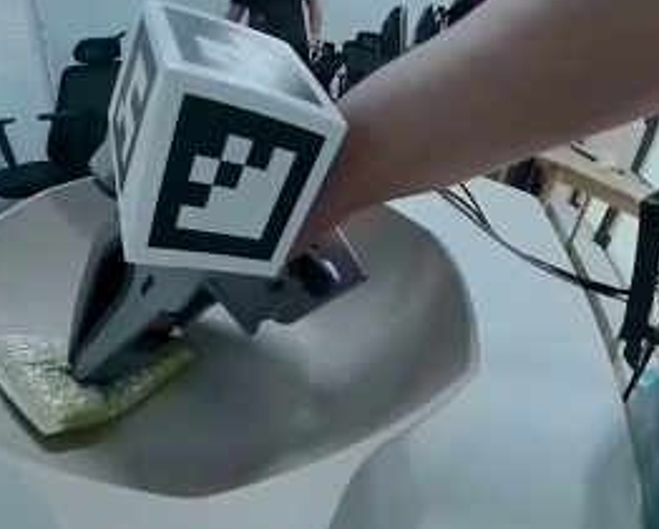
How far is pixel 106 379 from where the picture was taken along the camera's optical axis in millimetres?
189

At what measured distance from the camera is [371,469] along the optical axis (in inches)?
8.33

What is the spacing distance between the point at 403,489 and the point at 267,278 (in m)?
0.146

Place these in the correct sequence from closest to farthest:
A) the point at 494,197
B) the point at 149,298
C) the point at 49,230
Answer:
the point at 149,298
the point at 49,230
the point at 494,197

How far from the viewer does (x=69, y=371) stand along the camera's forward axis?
0.606 ft

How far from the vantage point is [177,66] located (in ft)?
0.333

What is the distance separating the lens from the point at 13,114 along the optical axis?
1.731m

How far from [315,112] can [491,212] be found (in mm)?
598

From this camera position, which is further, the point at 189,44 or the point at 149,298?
the point at 149,298

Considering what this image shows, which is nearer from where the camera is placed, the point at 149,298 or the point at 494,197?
the point at 149,298

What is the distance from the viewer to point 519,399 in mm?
292

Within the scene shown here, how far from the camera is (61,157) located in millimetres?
1807

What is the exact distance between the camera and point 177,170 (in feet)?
0.380

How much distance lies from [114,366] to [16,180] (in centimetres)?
196.7

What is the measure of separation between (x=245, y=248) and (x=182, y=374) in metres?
0.129

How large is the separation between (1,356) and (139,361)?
0.091 metres

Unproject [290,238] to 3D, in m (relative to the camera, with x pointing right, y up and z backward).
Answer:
(-0.015, 0.010, -0.154)

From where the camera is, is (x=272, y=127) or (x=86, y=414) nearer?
(x=272, y=127)

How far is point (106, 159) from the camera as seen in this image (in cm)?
15.8

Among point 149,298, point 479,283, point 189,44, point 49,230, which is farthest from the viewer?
point 479,283

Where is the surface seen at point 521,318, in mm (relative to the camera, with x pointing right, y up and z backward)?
(196, -45, -396)

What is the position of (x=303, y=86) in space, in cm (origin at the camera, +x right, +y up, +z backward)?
(-0.7, 6.2, -13.9)

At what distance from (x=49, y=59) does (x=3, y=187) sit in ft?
3.250
